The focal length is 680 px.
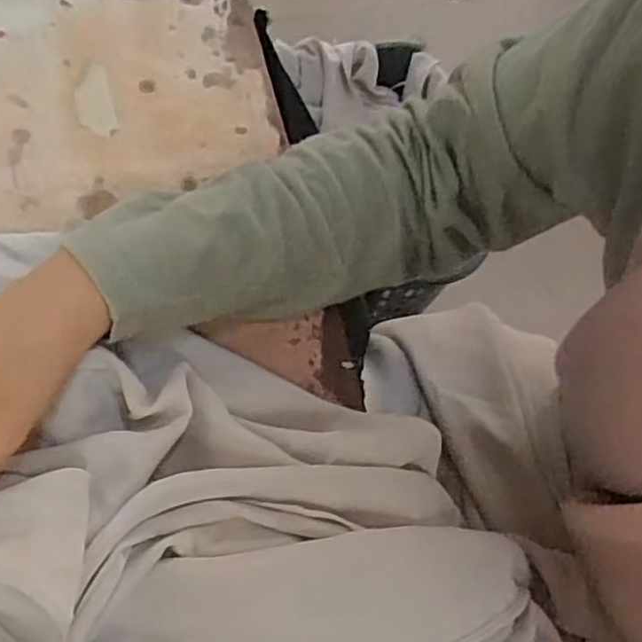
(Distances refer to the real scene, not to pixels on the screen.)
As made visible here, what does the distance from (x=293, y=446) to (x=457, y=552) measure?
0.086 m

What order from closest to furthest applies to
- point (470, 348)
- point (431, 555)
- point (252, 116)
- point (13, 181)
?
point (431, 555), point (13, 181), point (252, 116), point (470, 348)

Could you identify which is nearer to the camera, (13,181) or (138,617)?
(138,617)

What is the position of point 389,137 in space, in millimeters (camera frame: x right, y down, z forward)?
(33, -93, 375)

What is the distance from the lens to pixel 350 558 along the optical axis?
0.942 feet

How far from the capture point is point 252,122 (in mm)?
446

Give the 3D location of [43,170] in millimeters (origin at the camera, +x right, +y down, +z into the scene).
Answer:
(-167, -90, 401)

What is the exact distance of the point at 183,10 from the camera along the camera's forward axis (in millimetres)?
482

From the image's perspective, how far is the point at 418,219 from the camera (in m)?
0.386

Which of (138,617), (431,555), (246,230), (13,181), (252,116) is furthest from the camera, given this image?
(252,116)

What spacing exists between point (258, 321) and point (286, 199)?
0.222 feet

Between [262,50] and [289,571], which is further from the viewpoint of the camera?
[262,50]

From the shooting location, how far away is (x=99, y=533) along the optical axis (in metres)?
0.274

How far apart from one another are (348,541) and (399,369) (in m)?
0.237

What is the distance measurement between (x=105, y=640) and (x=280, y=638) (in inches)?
2.94

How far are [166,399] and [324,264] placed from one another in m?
0.109

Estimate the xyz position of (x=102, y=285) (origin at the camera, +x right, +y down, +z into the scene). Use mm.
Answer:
(-97, -16, 295)

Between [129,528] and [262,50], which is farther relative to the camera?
[262,50]

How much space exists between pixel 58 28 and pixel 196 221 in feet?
0.742

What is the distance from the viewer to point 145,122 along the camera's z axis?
432mm

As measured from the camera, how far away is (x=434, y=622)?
0.937ft

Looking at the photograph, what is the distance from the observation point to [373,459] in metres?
0.314

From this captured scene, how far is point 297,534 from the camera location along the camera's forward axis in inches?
11.64
